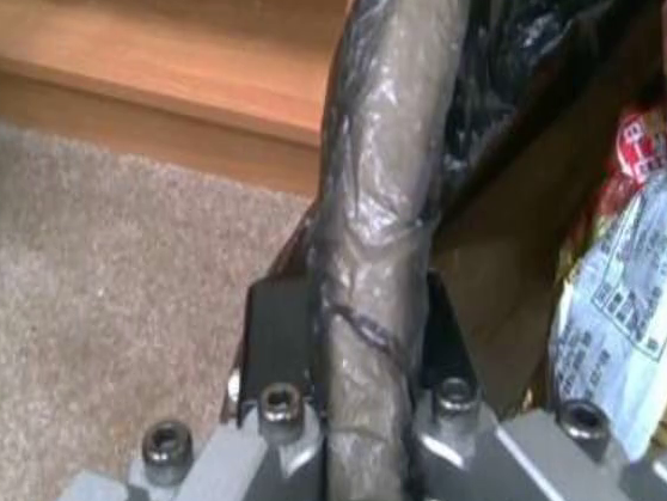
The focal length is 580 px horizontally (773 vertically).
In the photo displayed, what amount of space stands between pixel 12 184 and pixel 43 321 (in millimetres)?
127

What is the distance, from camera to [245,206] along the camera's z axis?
52.0 centimetres

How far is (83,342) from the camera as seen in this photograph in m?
0.43

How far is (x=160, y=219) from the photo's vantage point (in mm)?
500

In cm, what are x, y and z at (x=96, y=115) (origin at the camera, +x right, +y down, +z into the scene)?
(-22.0, -9.4, 52.4)

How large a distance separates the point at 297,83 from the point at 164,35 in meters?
0.13

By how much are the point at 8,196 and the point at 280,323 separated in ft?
1.52

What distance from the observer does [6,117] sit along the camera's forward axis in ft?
1.77

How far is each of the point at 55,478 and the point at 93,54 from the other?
0.28m

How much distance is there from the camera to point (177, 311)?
45.2cm

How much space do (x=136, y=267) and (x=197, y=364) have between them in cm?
9.0

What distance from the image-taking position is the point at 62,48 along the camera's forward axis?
50.6 cm

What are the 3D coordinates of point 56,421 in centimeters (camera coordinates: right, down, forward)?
(-19.3, 9.0, 39.3)

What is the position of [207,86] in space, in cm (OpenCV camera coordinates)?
(-11.0, -10.8, 50.3)

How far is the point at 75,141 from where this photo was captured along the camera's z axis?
539 millimetres

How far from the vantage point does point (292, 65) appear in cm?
53.0

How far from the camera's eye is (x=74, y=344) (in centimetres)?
42.6

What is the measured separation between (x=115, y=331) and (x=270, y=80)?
21.1 centimetres
